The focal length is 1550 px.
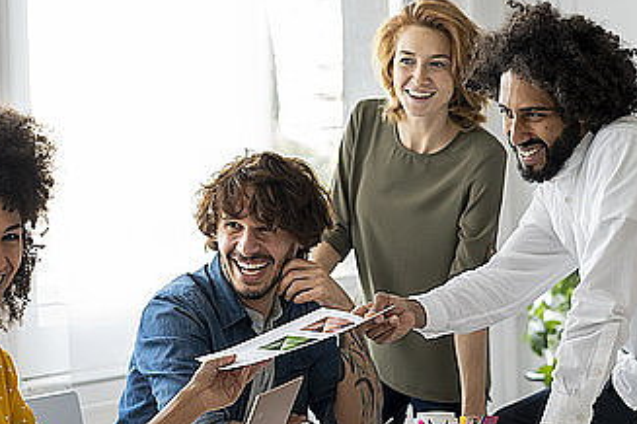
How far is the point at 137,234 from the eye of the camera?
13.7ft

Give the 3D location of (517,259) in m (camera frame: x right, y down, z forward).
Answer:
(0.40, 0.10, 3.12)

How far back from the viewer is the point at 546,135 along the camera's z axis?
111 inches

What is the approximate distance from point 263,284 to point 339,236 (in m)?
1.00

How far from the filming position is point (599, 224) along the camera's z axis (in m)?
2.66

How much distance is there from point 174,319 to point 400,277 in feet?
3.52

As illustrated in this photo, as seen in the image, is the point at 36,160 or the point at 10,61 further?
the point at 10,61

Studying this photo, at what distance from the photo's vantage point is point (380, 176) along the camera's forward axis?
3.73m

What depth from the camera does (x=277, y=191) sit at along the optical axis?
2.78 m

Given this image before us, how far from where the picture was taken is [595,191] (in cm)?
275

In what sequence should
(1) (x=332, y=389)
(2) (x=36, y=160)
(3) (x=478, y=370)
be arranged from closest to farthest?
(2) (x=36, y=160)
(1) (x=332, y=389)
(3) (x=478, y=370)

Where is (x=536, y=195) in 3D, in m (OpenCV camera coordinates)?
(0.44, -0.03, 3.13)

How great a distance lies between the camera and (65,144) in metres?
3.90

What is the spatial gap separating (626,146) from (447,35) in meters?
0.98

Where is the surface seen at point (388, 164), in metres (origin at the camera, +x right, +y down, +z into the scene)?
(0.17, -0.11, 3.73)

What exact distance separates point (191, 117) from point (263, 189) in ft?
5.48

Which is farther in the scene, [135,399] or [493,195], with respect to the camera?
[493,195]

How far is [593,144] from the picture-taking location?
280 cm

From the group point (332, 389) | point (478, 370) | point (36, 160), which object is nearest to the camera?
point (36, 160)

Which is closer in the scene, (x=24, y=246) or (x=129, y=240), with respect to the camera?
(x=24, y=246)

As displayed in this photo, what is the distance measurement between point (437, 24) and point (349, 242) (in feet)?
1.91

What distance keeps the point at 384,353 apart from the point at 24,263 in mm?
1353

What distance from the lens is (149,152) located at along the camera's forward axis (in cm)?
421
